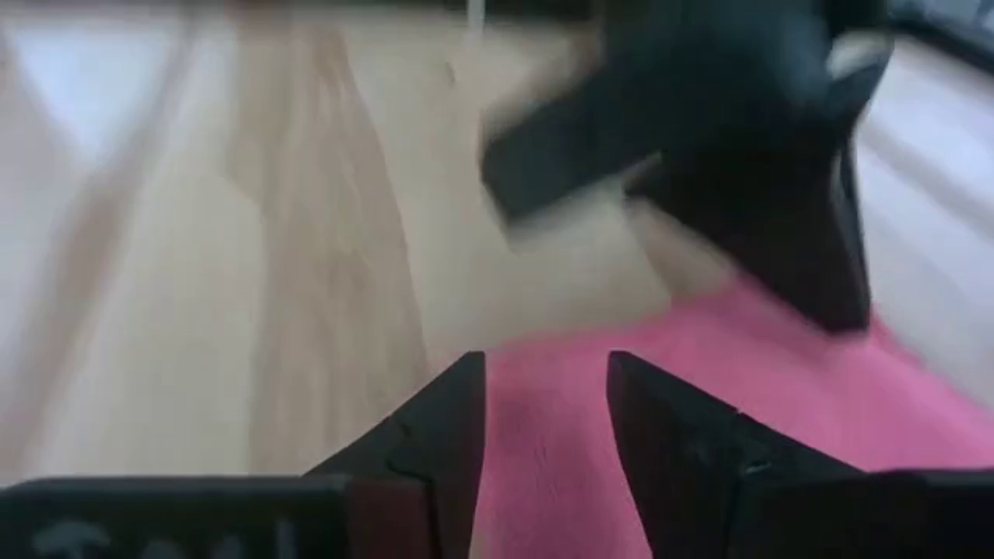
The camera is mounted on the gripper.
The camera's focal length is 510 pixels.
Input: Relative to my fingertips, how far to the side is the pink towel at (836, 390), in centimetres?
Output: Right 9.8 cm.
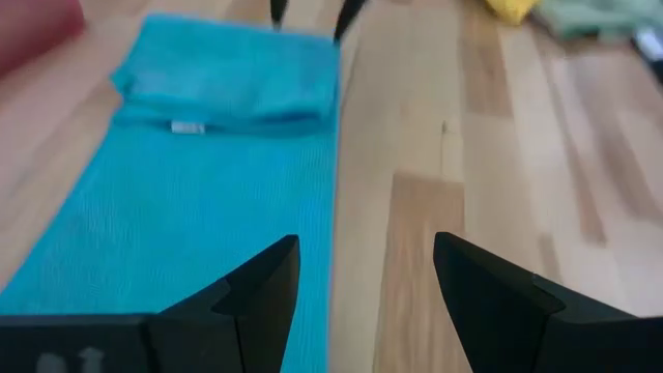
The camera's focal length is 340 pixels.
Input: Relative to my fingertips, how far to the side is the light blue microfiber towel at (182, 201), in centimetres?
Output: Left 9.6 cm.
